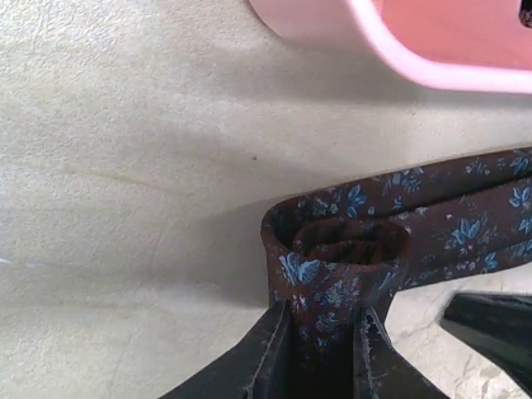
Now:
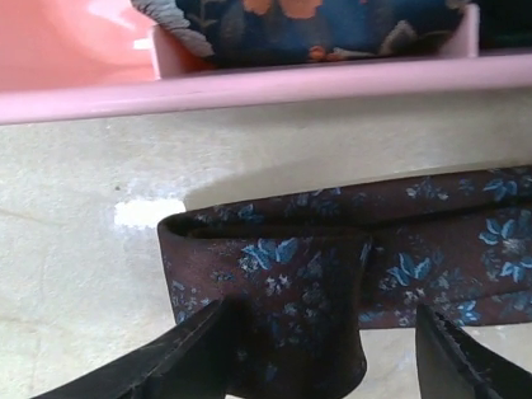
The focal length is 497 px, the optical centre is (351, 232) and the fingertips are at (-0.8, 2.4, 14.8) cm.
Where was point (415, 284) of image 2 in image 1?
[468, 241]
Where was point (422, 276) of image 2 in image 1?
[473, 235]
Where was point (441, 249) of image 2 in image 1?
[487, 213]
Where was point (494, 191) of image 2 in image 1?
[515, 166]
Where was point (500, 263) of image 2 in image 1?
[520, 220]
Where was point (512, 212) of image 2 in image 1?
[527, 182]
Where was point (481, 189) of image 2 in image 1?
[509, 165]
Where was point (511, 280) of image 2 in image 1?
[524, 232]
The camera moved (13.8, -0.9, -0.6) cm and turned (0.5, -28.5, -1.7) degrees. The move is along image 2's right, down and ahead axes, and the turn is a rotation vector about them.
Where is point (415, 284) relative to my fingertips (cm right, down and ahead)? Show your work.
Match in image 1: (468, 241)
Lens distortion: small
With the camera's turn undone = (468, 241) rotated by (-0.5, 28.5, 1.7) degrees = (794, 258)
Shift in x = 794 - 415 = 379 px
Pixels from centre = 794 - 351 = 443 px
Depth = (focal length · move right - pixels from centre · move ahead) / shift = (497 · 13.8 - 443 · (-0.6)) / 379 = (6858.6 - (-265.8)) / 379 = 7124.4 / 379 = 18.8 cm
Right of the camera = (x - centre x) · depth / focal length = (415 - 351) · 18.8 / 497 = 2.4 cm
Down from the camera = (y - centre y) · depth / focal length = (284 - 232) · 18.8 / 497 = 2.0 cm
Offset = (right, down, depth) - fingertips = (2.4, 2.0, 18.8) - (-0.8, 2.4, 14.8) = (3.2, -0.4, 4.0) cm
Between the fingers? no
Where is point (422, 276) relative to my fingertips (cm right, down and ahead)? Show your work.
Match in image 1: (473, 235)
Lens distortion: small
With the camera's turn undone = (473, 235) rotated by (-0.5, 28.5, 1.7) degrees = (803, 250)
Shift in x = 803 - 422 = 381 px
Pixels from centre = 803 - 351 = 452 px
Depth = (focal length · move right - pixels from centre · move ahead) / shift = (497 · 13.8 - 452 · (-0.6)) / 381 = (6858.6 - (-271.2)) / 381 = 7129.8 / 381 = 18.7 cm
Right of the camera = (x - centre x) · depth / focal length = (422 - 351) · 18.7 / 497 = 2.7 cm
Down from the camera = (y - centre y) · depth / focal length = (276 - 232) · 18.7 / 497 = 1.7 cm
Offset = (right, down, depth) - fingertips = (2.7, 1.7, 18.7) - (-0.8, 2.4, 14.8) = (3.5, -0.7, 3.9) cm
Between the fingers? no
